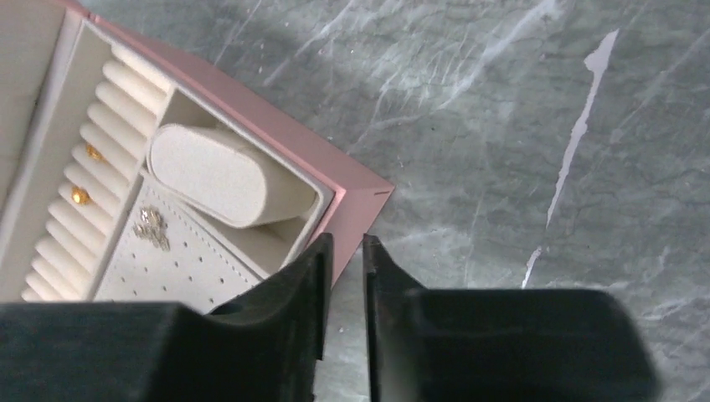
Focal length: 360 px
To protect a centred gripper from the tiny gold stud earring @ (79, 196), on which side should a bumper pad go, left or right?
left
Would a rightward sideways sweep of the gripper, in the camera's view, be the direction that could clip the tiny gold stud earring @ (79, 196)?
no
